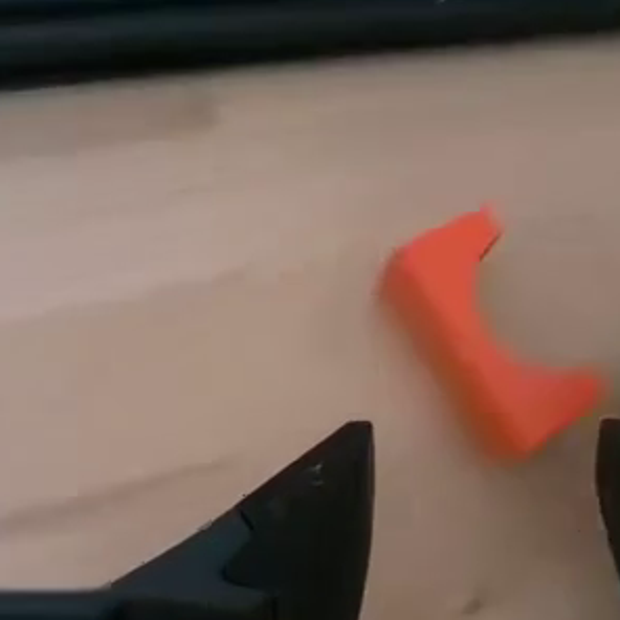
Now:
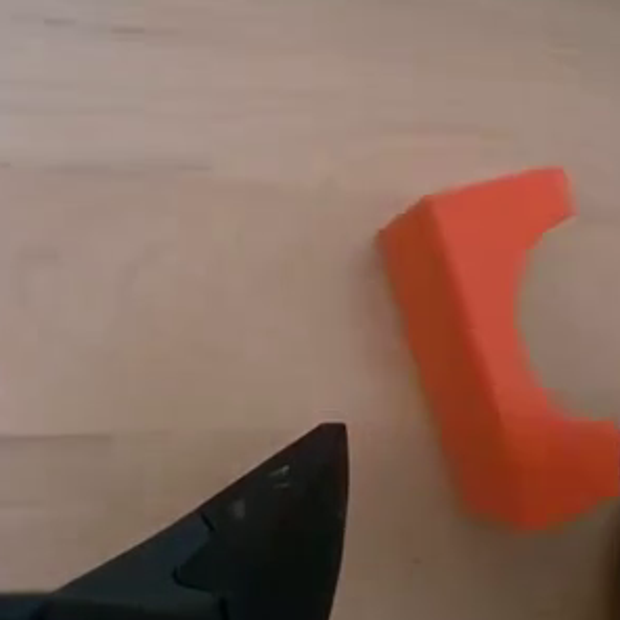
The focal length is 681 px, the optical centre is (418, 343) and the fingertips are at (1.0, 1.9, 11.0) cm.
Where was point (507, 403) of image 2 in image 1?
[488, 375]
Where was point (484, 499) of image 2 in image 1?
[491, 440]
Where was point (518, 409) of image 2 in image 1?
[496, 378]
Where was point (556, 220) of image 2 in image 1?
[490, 243]
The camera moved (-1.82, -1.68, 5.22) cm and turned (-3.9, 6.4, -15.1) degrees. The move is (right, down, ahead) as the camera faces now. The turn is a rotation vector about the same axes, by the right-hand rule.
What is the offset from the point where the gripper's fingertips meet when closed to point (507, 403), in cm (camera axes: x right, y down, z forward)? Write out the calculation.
Same point in image 1: (488, 375)
Lens distortion: small
Corrected for the turn = (488, 375) rotated by (3.9, -6.4, 15.1) degrees = (408, 336)
Parallax in x = 408 - 507 = -99 px
Pixels from centre = 408 - 418 = -10 px
Depth = (focal length * move right - pixels from centre * move ahead) / parallax = (681 * (-1.82) - (-10) * 5.22) / (-99) = (-1239.42 - (-52.2)) / (-99) = -1187.22 / (-99) = 12.0 cm
Right of the camera = (x - centre x) * depth / focal length = (507 - 418) * 12.0 / 681 = 1.6 cm
Down from the camera = (y - centre y) * depth / focal length = (403 - 343) * 12.0 / 681 = 1.1 cm
From the fingertips = (right, down, depth) - fingertips = (1.6, 1.1, 12.0) - (1.0, 1.9, 11.0) = (0.6, -0.8, 1.0) cm
Would the fingertips close on that exact spot? maybe
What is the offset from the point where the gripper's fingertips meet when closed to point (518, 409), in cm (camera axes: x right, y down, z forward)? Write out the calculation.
Same point in image 1: (496, 378)
Lens distortion: small
Corrected for the turn = (496, 378) rotated by (3.9, -6.4, 15.1) degrees = (415, 341)
Parallax in x = 415 - 518 = -103 px
Pixels from centre = 415 - 418 = -3 px
Depth = (focal length * move right - pixels from centre * move ahead) / parallax = (681 * (-1.82) - (-3) * 5.22) / (-103) = (-1239.42 - (-15.66)) / (-103) = -1223.76 / (-103) = 11.9 cm
Right of the camera = (x - centre x) * depth / focal length = (518 - 418) * 11.9 / 681 = 1.7 cm
Down from the camera = (y - centre y) * depth / focal length = (409 - 343) * 11.9 / 681 = 1.2 cm
From the fingertips = (right, down, depth) - fingertips = (1.7, 1.2, 11.9) - (1.0, 1.9, 11.0) = (0.7, -0.7, 0.9) cm
Would the fingertips close on that exact spot? maybe
